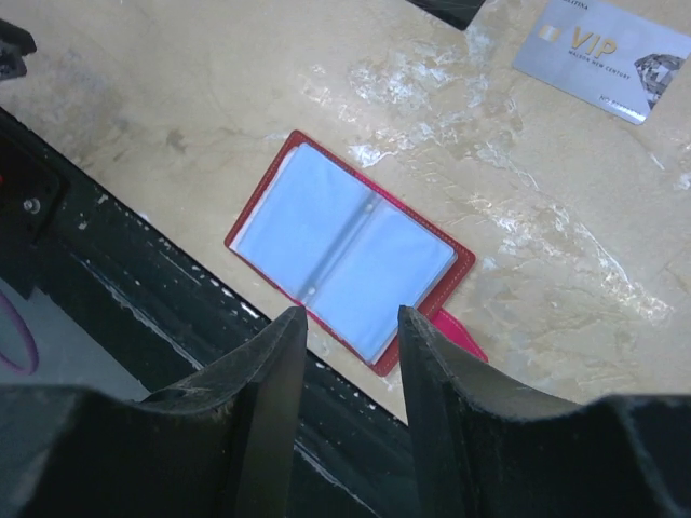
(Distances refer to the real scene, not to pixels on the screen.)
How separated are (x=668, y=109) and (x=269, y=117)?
25.6cm

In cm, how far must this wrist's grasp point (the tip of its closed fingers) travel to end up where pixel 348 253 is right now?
14.4

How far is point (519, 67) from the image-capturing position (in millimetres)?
265

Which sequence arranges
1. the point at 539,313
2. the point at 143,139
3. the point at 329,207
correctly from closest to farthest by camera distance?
the point at 539,313, the point at 329,207, the point at 143,139

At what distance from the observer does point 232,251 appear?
32.4 centimetres

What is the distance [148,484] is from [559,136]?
281 millimetres

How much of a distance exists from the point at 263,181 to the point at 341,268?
0.294 feet

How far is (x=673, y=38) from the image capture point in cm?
24.1

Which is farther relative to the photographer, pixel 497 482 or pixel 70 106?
pixel 70 106

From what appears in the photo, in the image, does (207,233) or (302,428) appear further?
(207,233)

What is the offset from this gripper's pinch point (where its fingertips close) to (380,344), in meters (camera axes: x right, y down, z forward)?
(0.019, 0.035, 0.134)

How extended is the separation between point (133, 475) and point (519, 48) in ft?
0.988

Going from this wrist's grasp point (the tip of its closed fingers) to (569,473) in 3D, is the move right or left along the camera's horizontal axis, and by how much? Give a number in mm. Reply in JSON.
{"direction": "right", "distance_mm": 21}

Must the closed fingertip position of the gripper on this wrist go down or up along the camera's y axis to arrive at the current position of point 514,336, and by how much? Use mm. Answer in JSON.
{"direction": "down", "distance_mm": 27}

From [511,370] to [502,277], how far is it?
0.197 ft

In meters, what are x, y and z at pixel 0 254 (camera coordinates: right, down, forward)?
(-0.328, -0.011, 0.389)

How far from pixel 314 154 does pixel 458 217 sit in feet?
0.353

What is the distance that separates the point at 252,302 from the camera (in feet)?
1.062

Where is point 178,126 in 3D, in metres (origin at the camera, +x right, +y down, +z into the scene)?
(-0.141, -0.111, 0.338)

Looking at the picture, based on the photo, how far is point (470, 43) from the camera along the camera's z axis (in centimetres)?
27.3

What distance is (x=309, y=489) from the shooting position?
30.8 cm

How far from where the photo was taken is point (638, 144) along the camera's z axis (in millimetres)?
248

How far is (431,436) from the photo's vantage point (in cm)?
8.4

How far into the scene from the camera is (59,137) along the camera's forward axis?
37.4cm

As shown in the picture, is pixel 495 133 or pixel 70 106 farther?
pixel 70 106

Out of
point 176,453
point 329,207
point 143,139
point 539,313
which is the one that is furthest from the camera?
point 143,139

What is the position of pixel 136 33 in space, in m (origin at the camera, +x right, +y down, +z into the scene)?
(-0.180, -0.192, 0.347)
